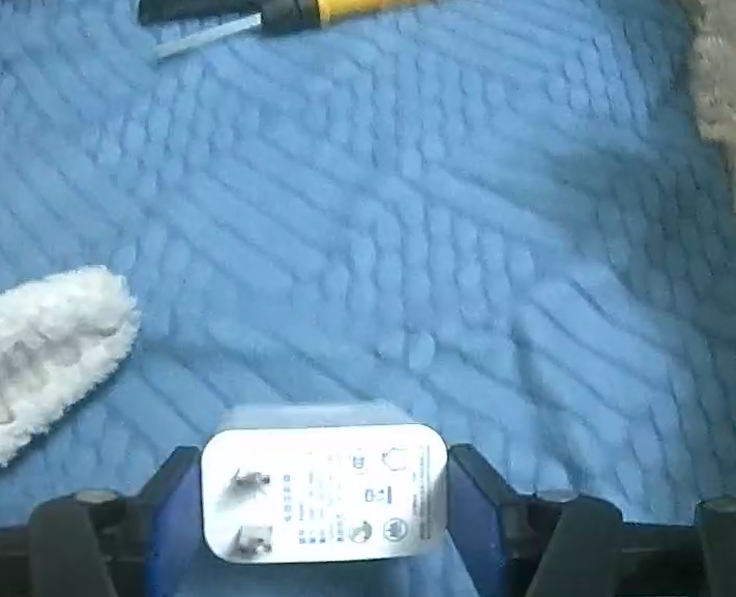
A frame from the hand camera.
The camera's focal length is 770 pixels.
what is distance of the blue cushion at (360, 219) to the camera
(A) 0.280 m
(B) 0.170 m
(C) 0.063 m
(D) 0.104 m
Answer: A
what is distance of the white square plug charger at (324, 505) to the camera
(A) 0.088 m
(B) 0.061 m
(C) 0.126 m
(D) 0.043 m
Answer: C
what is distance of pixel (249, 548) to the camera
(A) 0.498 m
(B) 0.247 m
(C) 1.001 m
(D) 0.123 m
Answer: D
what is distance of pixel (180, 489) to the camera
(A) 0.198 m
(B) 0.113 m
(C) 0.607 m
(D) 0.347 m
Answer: B
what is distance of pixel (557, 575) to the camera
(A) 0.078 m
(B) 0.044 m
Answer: A
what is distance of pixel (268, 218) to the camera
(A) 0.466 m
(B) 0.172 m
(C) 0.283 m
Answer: C
